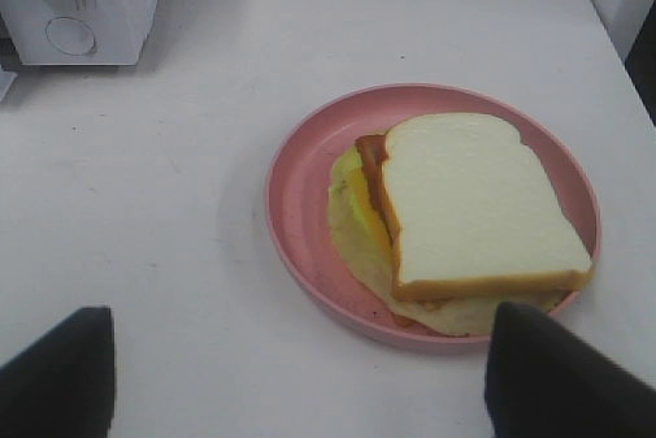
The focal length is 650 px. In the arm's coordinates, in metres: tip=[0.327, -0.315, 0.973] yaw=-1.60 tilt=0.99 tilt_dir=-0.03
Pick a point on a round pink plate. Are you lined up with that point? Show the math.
Round pink plate: pixel (302, 195)
Spot straight below the gripper: below the picture
Error right in the picture ≈ 0.008 m
Error up in the picture ≈ 0.207 m
Picture right, in the arm's axes = (cos(yaw), sin(yaw)) = (cos(-1.60), sin(-1.60)) = (-0.029, -1.000)
Picture up, in the arm's axes = (-sin(yaw), cos(yaw)) = (1.000, -0.029)
Move = error right × picture right + error up × picture up = 0.008 × (-0.029, -1.000) + 0.207 × (1.000, -0.029) = (0.207, -0.014) m
Target = tip + move = (0.327, -0.315) + (0.207, -0.014) = (0.534, -0.329) m
Distance to move = √(0.207² + (-0.014)²) = 0.207 m
Lined up (within 0.02 m)? 0.207 ≥ 0.02, so no
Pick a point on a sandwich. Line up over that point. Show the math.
Sandwich: pixel (470, 209)
Spot straight below the gripper: below the picture
Error right in the picture ≈ 0.104 m
Error up in the picture ≈ 0.164 m
Picture right, in the arm's axes = (cos(yaw), sin(yaw)) = (cos(-1.60), sin(-1.60)) = (-0.029, -1.000)
Picture up, in the arm's axes = (-sin(yaw), cos(yaw)) = (1.000, -0.029)
Move = error right × picture right + error up × picture up = 0.104 × (-0.029, -1.000) + 0.164 × (1.000, -0.029) = (0.161, -0.109) m
Target = tip + move = (0.327, -0.315) + (0.161, -0.109) = (0.488, -0.424) m
Distance to move = √(0.161² + (-0.109)²) = 0.194 m
Lined up before moving (within 0.02 m)? 0.194 ≥ 0.02, so no
